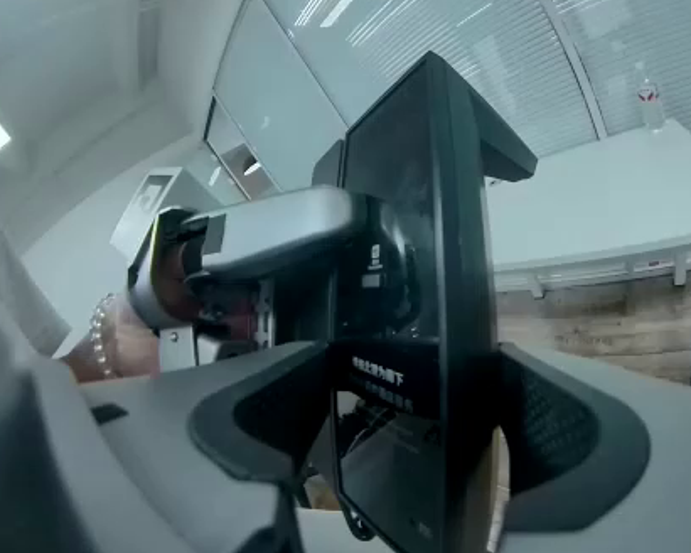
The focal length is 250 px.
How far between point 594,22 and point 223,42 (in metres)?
2.16

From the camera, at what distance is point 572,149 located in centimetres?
60.1

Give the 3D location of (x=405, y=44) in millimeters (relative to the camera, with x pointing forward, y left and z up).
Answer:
(768, -188, 949)

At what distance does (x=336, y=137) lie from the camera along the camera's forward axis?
1373 mm

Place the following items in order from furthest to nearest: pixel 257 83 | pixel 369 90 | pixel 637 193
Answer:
pixel 257 83, pixel 369 90, pixel 637 193

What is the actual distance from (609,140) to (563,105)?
21.9cm

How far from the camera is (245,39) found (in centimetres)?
124.7

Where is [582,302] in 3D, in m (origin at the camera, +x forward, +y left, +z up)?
(0.911, -1.123, -0.187)

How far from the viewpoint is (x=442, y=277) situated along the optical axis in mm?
88

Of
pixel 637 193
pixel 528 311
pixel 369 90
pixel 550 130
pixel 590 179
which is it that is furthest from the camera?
pixel 528 311

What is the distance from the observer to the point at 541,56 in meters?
0.49

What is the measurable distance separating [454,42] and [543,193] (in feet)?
2.25

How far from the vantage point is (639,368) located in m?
0.56

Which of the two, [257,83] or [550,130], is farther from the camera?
[257,83]

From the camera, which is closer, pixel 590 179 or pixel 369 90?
pixel 590 179

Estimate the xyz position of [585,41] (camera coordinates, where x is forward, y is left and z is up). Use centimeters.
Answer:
(35.2, -73.0, 74.9)

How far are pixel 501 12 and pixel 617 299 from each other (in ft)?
4.41

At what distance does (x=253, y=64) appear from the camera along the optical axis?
136.3 cm

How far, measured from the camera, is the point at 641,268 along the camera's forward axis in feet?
2.25

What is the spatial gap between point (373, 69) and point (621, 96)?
1.05 meters

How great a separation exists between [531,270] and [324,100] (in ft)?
4.42

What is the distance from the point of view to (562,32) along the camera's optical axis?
36.9cm

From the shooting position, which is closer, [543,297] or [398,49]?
[398,49]
